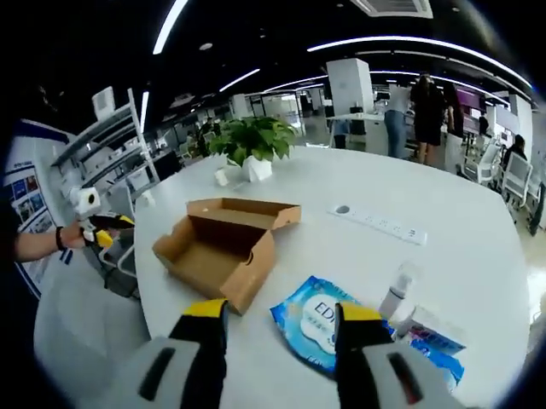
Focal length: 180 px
the cardboard box at [223, 247] distance to camera: 45.7 cm
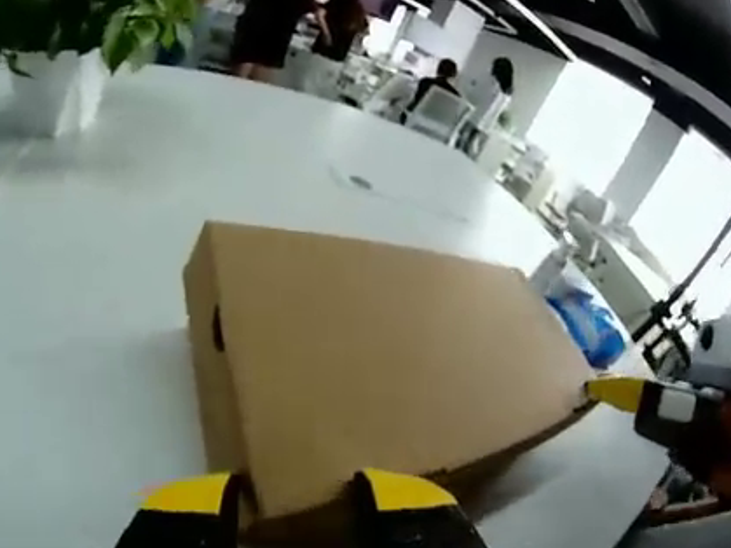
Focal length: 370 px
the cardboard shoe box at [375, 358] distance to camera: 16.1 cm
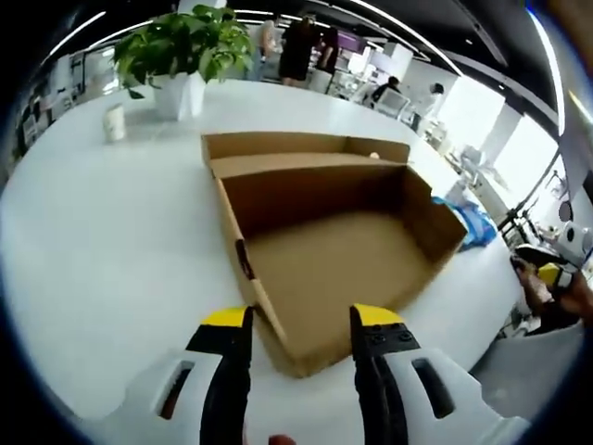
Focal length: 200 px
the point at [382, 82] distance to camera: 292.0 cm
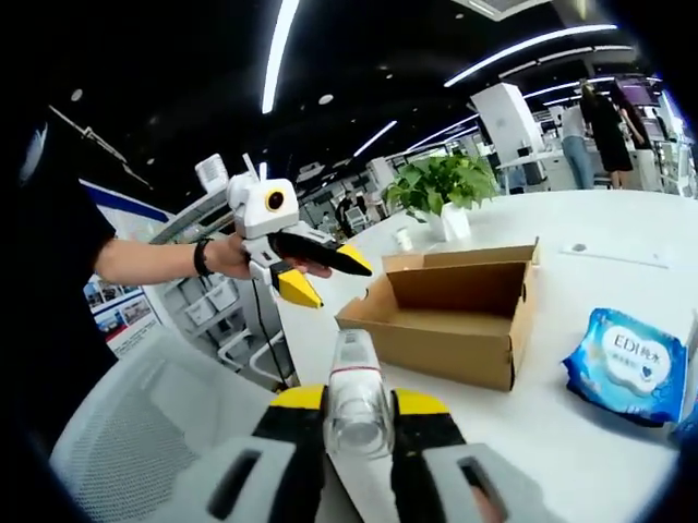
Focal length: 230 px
the soft tube at [354, 398] distance to camera: 8.7 cm
